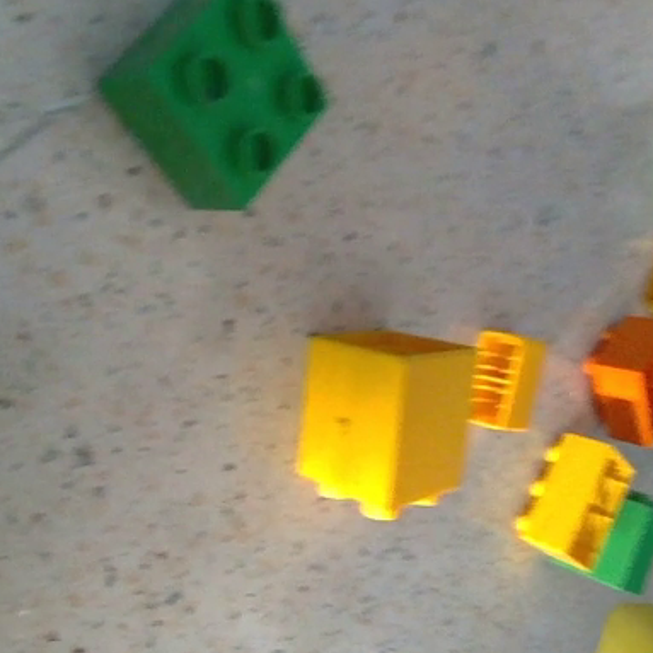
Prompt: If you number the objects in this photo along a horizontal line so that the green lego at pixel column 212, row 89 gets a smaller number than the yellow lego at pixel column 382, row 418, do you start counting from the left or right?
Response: left

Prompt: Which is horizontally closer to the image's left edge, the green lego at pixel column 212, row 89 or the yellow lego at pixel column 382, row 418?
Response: the green lego

